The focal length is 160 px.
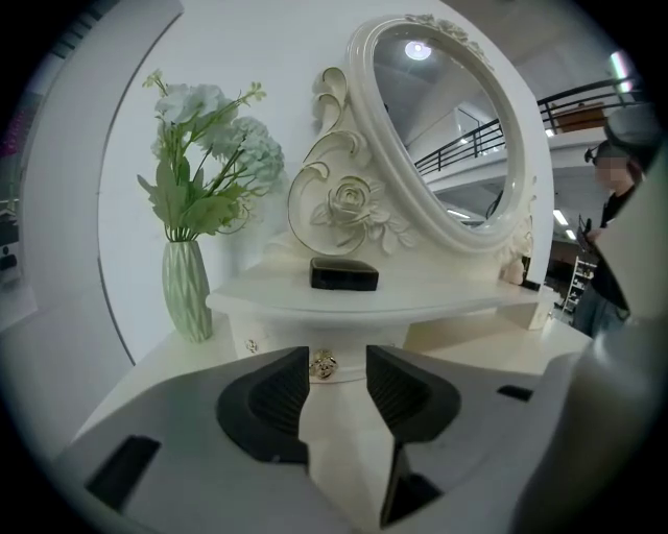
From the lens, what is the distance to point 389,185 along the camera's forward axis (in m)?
0.21

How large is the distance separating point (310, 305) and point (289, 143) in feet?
0.76

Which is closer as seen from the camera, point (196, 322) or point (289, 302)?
point (289, 302)

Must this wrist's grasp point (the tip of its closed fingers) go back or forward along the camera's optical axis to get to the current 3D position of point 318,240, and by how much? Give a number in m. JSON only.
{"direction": "forward", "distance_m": 0.112}

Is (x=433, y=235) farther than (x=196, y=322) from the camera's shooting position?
Yes

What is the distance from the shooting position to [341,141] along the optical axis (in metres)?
0.19

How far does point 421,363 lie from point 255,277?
16.0cm

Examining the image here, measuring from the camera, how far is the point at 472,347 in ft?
0.60

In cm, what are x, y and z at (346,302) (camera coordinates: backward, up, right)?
(-11.9, -2.7, 0.9)

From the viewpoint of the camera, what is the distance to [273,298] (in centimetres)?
11.3

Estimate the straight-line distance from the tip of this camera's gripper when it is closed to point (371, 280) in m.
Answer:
0.06

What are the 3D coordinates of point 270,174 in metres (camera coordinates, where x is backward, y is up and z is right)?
(-0.117, 0.079, -0.054)

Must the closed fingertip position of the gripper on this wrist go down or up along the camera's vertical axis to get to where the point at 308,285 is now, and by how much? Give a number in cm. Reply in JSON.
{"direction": "up", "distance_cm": 3.6}

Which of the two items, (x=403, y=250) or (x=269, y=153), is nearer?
(x=269, y=153)

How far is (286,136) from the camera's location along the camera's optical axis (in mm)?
189

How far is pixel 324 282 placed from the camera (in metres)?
0.14

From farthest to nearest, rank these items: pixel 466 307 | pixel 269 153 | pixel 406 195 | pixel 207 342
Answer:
pixel 406 195 → pixel 207 342 → pixel 466 307 → pixel 269 153

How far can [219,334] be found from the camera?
172 mm

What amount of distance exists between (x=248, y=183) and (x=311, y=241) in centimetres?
11.1

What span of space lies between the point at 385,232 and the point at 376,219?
0.98 inches

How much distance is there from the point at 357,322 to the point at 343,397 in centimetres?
9.4

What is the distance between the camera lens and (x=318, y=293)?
13.4 centimetres

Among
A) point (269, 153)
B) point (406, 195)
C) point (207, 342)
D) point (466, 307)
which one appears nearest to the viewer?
point (269, 153)

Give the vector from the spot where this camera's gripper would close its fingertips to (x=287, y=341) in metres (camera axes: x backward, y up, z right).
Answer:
(-0.005, -0.005, -0.045)

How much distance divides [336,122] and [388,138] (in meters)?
0.08

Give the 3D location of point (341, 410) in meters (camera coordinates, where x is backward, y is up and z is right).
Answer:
(-0.118, -0.135, 0.007)

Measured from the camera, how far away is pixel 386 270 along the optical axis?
24.6 cm
